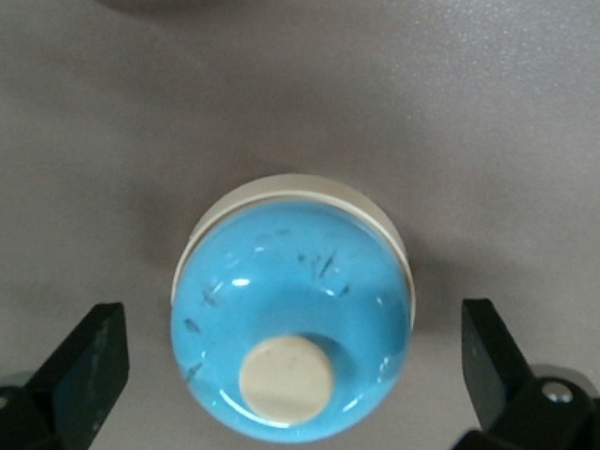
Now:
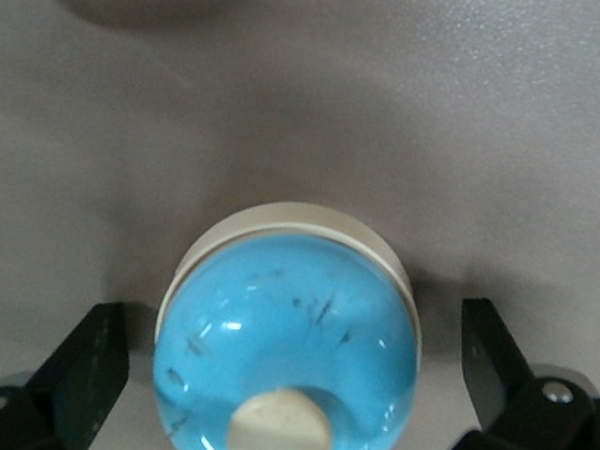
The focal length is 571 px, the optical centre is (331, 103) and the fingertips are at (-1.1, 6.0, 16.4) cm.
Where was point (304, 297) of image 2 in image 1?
[307, 254]
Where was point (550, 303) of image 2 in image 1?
[535, 270]
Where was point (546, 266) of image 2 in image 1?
[530, 233]
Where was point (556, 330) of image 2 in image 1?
[542, 299]
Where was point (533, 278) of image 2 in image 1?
[518, 244]
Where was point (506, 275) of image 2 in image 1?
[493, 242]
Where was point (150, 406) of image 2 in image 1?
[169, 357]
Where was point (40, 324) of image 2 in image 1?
[61, 294]
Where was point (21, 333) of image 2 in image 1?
[42, 303]
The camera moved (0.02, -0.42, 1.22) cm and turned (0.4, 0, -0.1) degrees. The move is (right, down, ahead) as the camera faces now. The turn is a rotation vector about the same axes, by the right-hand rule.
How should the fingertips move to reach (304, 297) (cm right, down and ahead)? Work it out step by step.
In image 1: (307, 254)
Lens distortion: small
Without the rotation = (307, 254) rotated by (-0.4, 0, 0.1) degrees = (307, 258)
Disparity in y = 258 − 297 = -39 px
Pixels from centre = 258 − 103 = 155 px
Depth = (focal length × move down − pixels from centre × move ahead) ÷ disparity = (571 × (-0.42) − 155 × 1.22) ÷ (-39) = (-239.82 − 189.1) ÷ (-39) = -428.92 ÷ (-39) = 11.0 cm
Right of the camera = (x − centre x) × depth ÷ focal length = (304 − 331) × 11.0 ÷ 571 = -0.5 cm
Down from the camera = (y − centre y) × depth ÷ focal length = (297 − 103) × 11.0 ÷ 571 = 3.7 cm
From the fingertips = (right, down, depth) − fingertips = (-0.5, 3.7, 11.0) − (-1.1, 6.0, 16.4) = (0.6, -2.3, -5.4) cm
Would the fingertips close on that exact spot? no
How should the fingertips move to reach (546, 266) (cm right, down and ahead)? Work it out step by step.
In image 1: (530, 233)
Lens distortion: small
Without the rotation = (530, 233) rotated by (-0.4, 0, 0.1) degrees = (530, 238)
Disparity in y = 238 − 266 = -28 px
Pixels from centre = 238 − 103 = 135 px
Depth = (focal length × move down − pixels from centre × move ahead) ÷ disparity = (571 × (-0.42) − 135 × 1.22) ÷ (-28) = (-239.82 − 164.7) ÷ (-28) = -404.52 ÷ (-28) = 14.4 cm
Right of the camera = (x − centre x) × depth ÷ focal length = (546 − 331) × 14.4 ÷ 571 = 5.4 cm
Down from the camera = (y − centre y) × depth ÷ focal length = (266 − 103) × 14.4 ÷ 571 = 4.1 cm
From the fingertips = (right, down, depth) − fingertips = (5.4, 4.1, 14.4) − (-1.1, 6.0, 16.4) = (6.5, -1.9, -2.0) cm
Would the fingertips close on that exact spot? no
